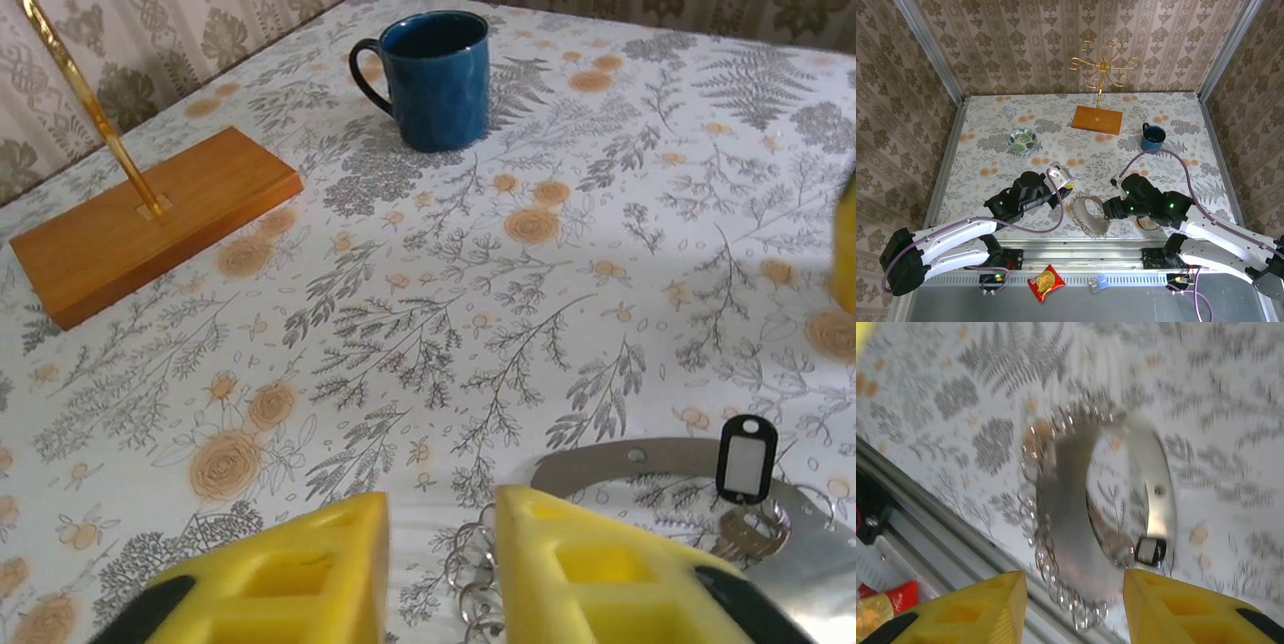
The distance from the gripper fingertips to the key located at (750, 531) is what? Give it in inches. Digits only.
8.4
